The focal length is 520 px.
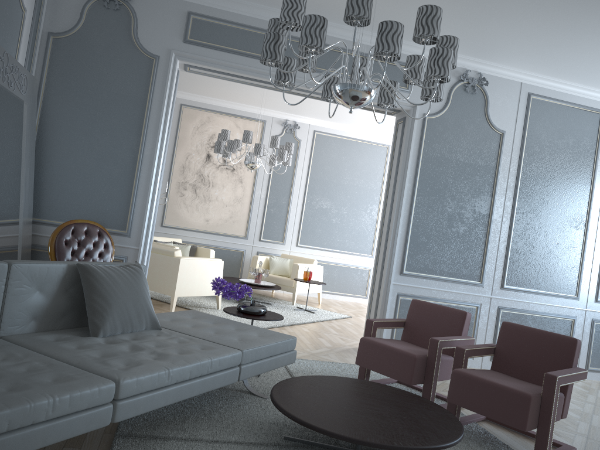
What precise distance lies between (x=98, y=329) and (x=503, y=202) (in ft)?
12.3

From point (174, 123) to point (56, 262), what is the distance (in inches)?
219

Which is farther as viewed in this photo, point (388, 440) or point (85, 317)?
point (85, 317)

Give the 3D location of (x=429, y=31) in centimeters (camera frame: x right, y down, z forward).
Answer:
(57, -81, 228)

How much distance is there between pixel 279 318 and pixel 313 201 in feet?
15.7

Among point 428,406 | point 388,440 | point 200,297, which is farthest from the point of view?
point 200,297

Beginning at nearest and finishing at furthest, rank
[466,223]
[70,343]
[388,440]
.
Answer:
[388,440], [70,343], [466,223]

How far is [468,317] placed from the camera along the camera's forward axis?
11.4 ft

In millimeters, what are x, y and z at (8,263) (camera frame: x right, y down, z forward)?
(-1217, 198, 2168)

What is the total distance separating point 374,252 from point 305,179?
1629 millimetres

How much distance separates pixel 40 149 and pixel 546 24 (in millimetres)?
3851

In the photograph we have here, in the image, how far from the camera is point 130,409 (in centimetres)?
189

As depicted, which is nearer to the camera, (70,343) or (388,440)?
(388,440)

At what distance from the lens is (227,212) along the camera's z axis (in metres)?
7.84

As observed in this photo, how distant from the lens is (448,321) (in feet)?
11.5

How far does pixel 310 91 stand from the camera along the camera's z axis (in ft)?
14.6

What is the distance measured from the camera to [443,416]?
7.88ft

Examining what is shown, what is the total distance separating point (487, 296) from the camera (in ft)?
15.5

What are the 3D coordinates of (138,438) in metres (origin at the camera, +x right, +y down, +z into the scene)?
(-0.69, 0.95, 2.21)

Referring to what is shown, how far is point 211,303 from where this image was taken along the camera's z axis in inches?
234

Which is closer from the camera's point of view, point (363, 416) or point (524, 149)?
point (363, 416)

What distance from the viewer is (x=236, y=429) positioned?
247 cm

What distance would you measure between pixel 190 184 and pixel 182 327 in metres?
5.10
